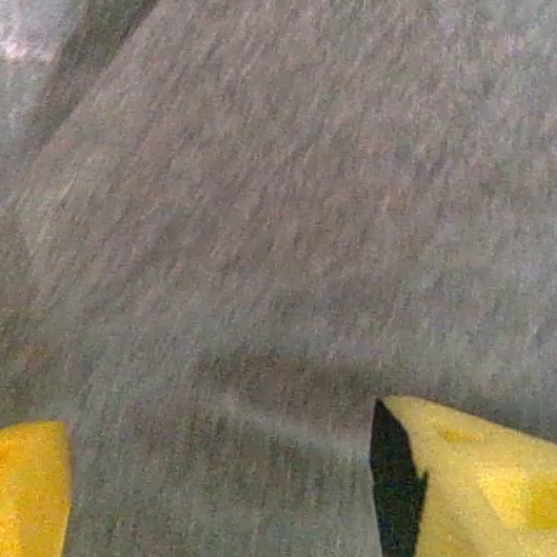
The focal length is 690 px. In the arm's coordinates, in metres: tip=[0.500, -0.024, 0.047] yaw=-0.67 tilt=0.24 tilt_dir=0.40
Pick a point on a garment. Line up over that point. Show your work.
Garment: at (404, 117)
Where the gripper would land: (204, 363)
Offset right in the image ~ 0.032 m
Offset up in the image ~ 0.040 m
Image right, in the arm's axes = (cos(yaw), sin(yaw)) = (cos(-0.67), sin(-0.67)) = (0.784, -0.621)
Image up, in the arm's axes = (-sin(yaw), cos(yaw)) = (0.621, 0.784)
Move = offset right * image right + offset up * image up = 0.032 * (0.784, -0.621) + 0.040 * (0.621, 0.784) = (0.050, 0.011) m
Target = tip + move = (0.500, -0.024) + (0.050, 0.011) = (0.550, -0.013) m
Length of the move = sqrt(0.050**2 + 0.011**2) = 0.051 m
Lined up before the move (within 0.02 m)? 0.051 >= 0.02, so no
